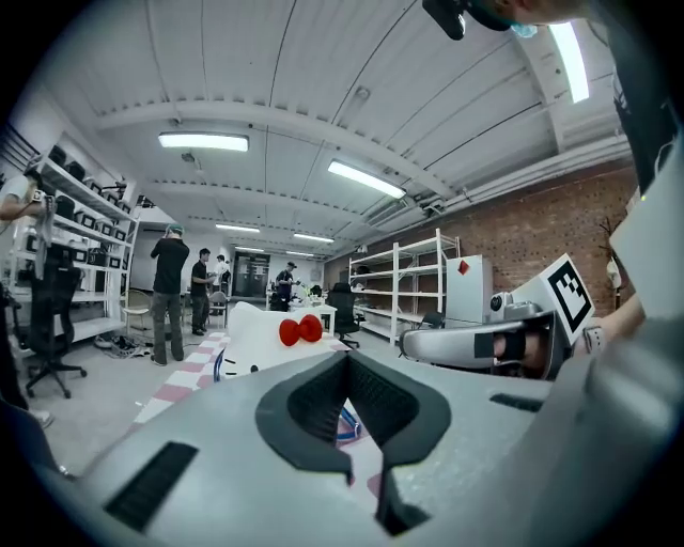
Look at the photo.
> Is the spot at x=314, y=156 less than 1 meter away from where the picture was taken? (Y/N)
N
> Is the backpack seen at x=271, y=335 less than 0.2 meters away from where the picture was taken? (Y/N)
N
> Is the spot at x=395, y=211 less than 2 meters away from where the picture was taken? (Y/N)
N
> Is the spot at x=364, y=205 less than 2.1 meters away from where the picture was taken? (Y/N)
N
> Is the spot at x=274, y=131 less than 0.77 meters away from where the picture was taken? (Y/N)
N
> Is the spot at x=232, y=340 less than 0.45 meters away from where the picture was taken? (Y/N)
Y
